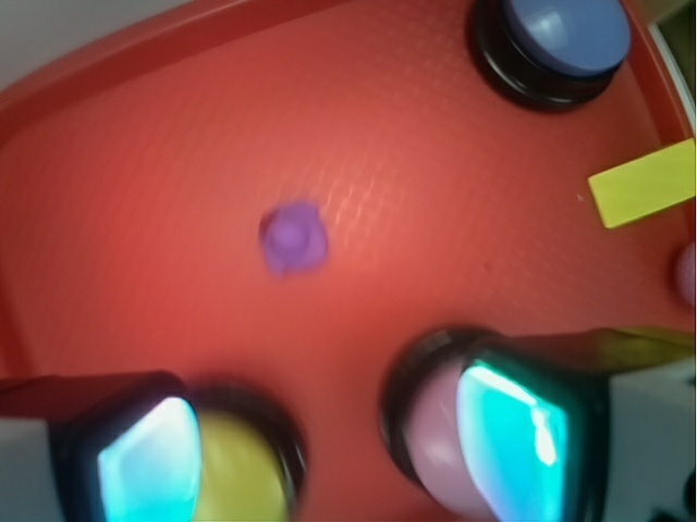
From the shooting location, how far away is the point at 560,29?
0.499ft

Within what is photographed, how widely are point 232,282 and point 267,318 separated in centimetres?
2.6

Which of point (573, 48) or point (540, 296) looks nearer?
point (573, 48)

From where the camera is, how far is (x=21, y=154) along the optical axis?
183 mm

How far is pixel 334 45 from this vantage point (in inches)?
7.33

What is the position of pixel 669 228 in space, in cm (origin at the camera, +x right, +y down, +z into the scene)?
(19.4, -2.1, 18.8)

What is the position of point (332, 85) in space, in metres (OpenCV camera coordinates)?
(0.001, -0.095, 0.186)

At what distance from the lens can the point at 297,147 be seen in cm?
18.6

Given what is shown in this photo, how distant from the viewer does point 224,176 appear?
0.186 metres

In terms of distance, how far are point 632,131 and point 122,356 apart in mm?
307

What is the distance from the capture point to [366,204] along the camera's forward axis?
186 millimetres

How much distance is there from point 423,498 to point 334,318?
110 millimetres

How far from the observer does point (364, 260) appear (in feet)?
0.611

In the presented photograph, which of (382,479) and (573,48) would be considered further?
(382,479)

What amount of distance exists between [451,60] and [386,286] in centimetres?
12.6

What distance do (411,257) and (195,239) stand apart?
11.2 cm

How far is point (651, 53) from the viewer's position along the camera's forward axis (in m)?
0.175

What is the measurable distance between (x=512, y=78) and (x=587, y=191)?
0.242ft

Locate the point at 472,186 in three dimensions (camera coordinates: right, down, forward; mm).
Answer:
(74, -42, 187)

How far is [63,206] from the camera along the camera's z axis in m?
0.184
